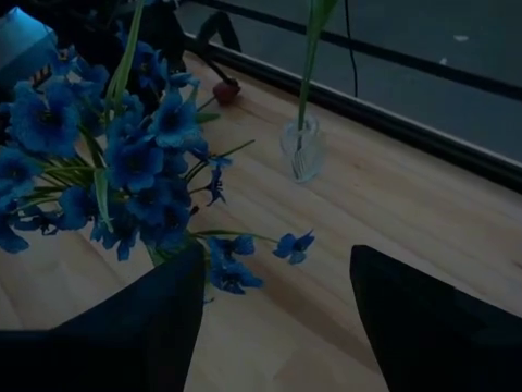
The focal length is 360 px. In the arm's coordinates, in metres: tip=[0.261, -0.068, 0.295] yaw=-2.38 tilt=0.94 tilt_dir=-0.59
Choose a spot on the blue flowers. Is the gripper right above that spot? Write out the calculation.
Blue flowers: pixel (114, 163)
Spot straight below the gripper: (347, 367)
Offset right in the picture ≈ -0.100 m
Offset up in the picture ≈ 0.082 m
Picture right, in the arm's axes = (cos(yaw), sin(yaw)) = (cos(-2.38), sin(-2.38)) = (-0.724, -0.690)
Picture up, in the arm's axes = (-sin(yaw), cos(yaw)) = (0.690, -0.724)
Move = offset right × picture right + offset up × picture up = -0.100 × (-0.724, -0.690) + 0.082 × (0.690, -0.724) = (0.129, 0.010) m
Goal = tip + move = (0.261, -0.068) + (0.129, 0.010) = (0.390, -0.058) m
Length of the move = √(0.129² + 0.010²) = 0.129 m
Lined up (within 0.02 m)? 0.129 ≥ 0.02, so no
